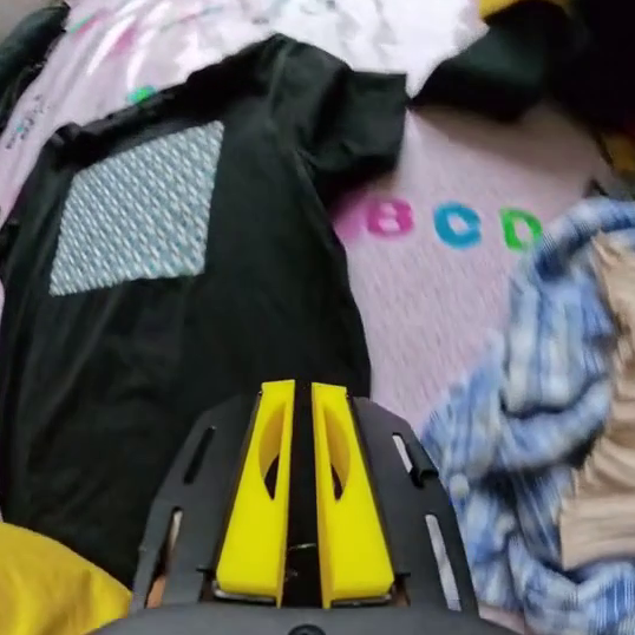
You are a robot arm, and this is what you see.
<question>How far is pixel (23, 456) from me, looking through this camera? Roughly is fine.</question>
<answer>~33 cm</answer>
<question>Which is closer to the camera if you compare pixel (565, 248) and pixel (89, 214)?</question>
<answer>pixel (565, 248)</answer>
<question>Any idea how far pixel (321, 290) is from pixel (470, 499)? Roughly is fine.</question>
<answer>~20 cm</answer>
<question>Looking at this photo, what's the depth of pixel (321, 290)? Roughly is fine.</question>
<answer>~28 cm</answer>
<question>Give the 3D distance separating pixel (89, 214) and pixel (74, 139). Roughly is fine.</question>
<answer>~18 cm</answer>
